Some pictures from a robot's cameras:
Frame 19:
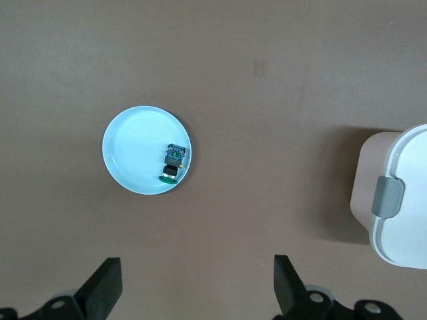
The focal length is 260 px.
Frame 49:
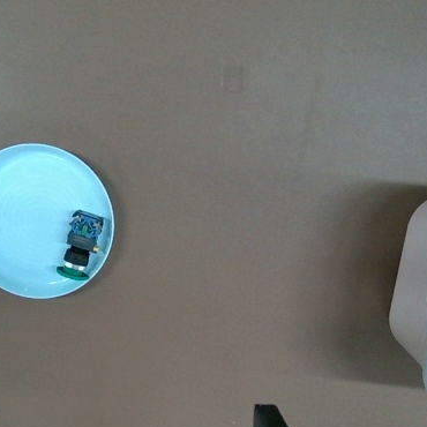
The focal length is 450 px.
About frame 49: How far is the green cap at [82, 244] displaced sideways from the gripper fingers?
left: 7.0 centimetres
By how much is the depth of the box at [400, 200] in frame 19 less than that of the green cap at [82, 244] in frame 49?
12.0 centimetres
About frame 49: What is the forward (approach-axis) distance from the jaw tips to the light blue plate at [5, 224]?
37.8 centimetres
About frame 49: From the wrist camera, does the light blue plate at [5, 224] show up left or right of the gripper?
left
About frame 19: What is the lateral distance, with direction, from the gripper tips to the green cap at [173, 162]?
left: 7.3 centimetres
